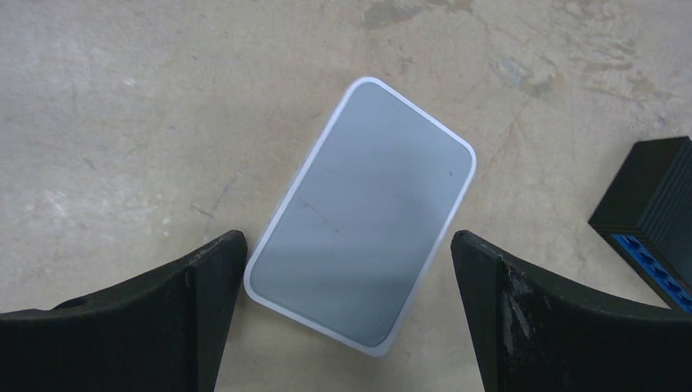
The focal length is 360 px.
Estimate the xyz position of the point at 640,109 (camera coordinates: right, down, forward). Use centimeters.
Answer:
(18.6, -5.9, 22.6)

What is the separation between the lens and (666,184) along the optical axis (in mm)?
193

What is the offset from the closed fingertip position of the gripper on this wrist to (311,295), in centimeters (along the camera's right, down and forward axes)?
(-1.6, 1.6, 1.0)

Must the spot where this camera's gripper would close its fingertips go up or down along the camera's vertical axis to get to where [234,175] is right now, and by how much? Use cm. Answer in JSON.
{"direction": "up", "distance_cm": 3.7}

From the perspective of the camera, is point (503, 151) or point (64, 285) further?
point (503, 151)

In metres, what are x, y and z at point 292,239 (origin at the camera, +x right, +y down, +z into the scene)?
(-0.026, 0.017, 0.156)

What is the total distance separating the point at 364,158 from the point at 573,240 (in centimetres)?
14.0

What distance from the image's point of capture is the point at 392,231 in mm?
169

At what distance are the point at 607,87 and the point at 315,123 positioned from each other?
187 millimetres

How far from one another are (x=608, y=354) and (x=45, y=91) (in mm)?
188

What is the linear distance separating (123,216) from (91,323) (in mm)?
92

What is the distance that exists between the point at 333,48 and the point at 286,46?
2.2 centimetres

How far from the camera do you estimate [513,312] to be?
0.092m

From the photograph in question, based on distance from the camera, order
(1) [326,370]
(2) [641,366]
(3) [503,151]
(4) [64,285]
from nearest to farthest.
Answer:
(2) [641,366], (4) [64,285], (1) [326,370], (3) [503,151]

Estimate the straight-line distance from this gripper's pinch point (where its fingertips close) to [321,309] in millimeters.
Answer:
28

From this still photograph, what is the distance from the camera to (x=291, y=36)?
0.527ft

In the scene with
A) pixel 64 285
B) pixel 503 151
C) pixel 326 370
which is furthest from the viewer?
pixel 503 151

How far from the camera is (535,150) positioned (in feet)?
0.660

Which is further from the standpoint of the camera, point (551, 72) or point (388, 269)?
point (551, 72)

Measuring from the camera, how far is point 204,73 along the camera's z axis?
0.150 meters

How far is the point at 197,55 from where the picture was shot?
0.488 ft

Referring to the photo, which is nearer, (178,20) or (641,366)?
(641,366)

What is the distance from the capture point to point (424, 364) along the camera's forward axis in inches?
7.06

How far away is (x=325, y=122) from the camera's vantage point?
0.541 feet

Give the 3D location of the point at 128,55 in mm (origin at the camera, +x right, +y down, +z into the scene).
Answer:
(-90, -59, 141)

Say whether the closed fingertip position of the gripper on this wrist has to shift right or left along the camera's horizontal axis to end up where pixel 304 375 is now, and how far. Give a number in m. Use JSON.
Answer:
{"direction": "left", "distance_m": 0.020}

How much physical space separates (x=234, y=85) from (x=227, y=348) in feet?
0.373
